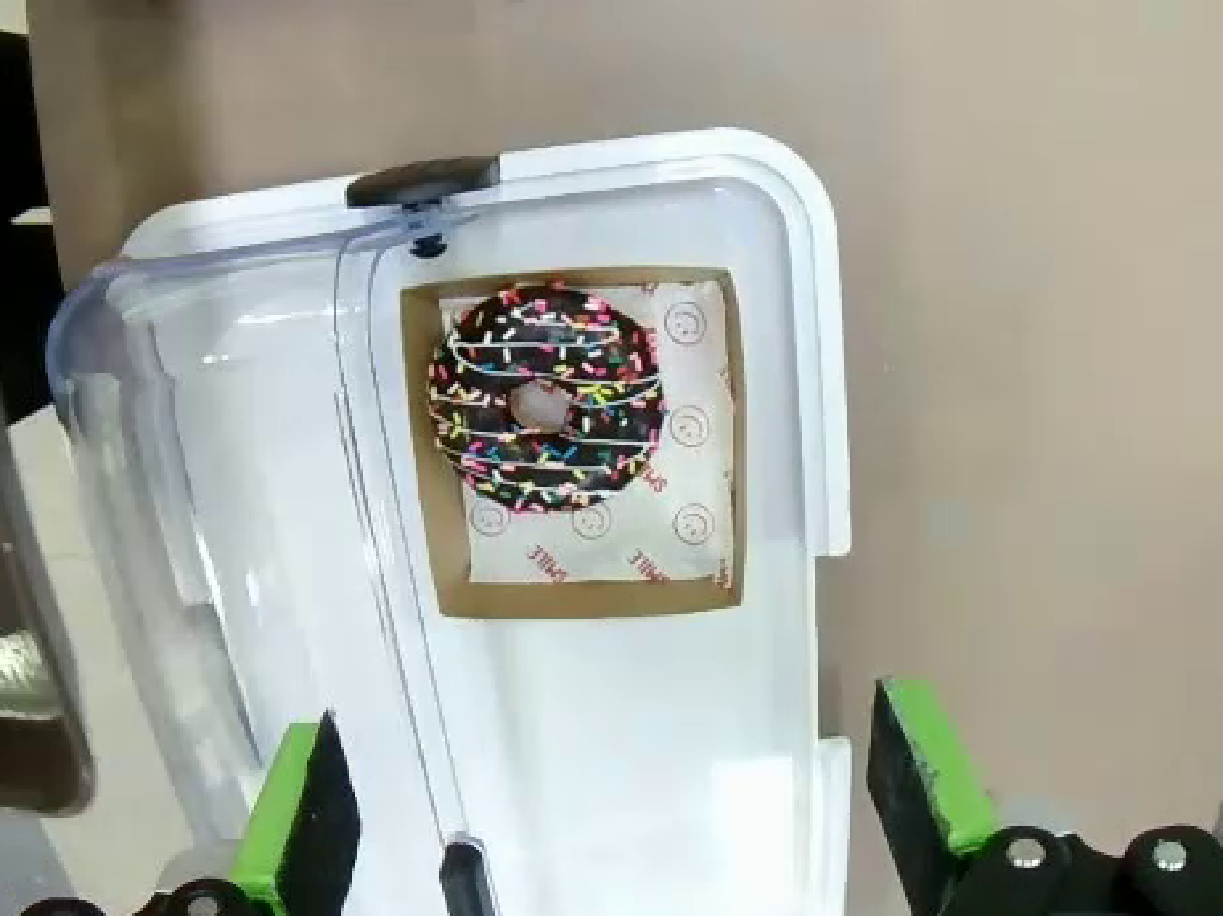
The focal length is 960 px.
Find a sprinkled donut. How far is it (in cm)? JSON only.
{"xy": [583, 361], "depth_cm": 36.0}
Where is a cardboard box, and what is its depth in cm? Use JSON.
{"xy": [591, 599], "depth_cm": 40.7}
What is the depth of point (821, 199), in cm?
35.4
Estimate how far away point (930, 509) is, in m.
0.415
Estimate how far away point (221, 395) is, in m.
0.409
